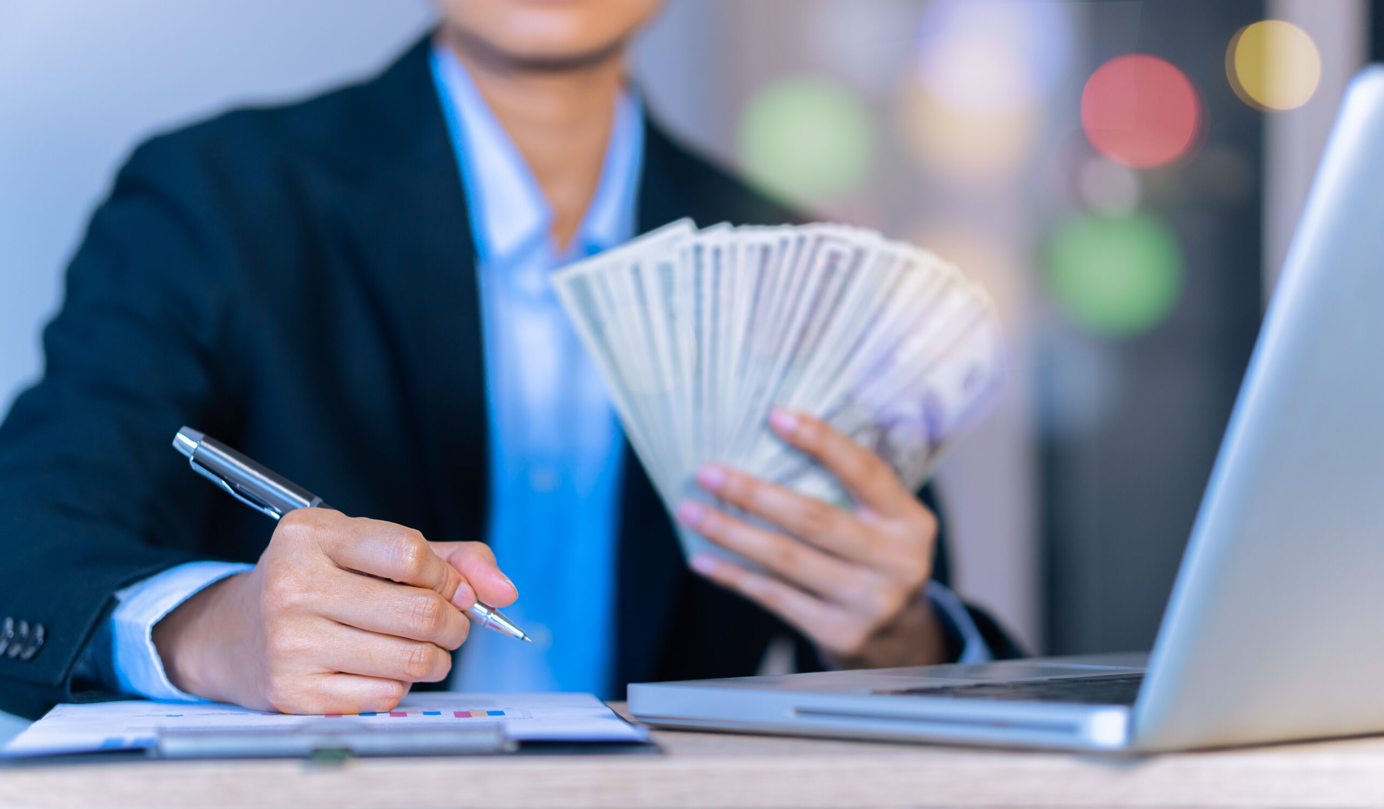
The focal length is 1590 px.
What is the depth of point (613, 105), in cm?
108.6
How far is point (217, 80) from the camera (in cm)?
103.3
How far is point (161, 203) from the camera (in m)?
0.900
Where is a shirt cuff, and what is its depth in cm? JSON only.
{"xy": [142, 619], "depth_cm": 58.3}
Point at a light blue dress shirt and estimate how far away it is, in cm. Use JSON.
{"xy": [526, 428], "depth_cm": 97.9}
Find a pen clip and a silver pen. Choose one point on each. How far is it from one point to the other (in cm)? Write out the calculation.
Pen clip: pixel (234, 491), depth ≈ 59.2 cm
Silver pen: pixel (281, 499), depth ≈ 58.4 cm
Difference across the image ≈ 2.0 cm
Depth difference = 59.2 − 58.4 = 0.8 cm
Total distance = √(difference across the image² + depth difference²) = √(2.0² + 0.8²) = 2.2 cm
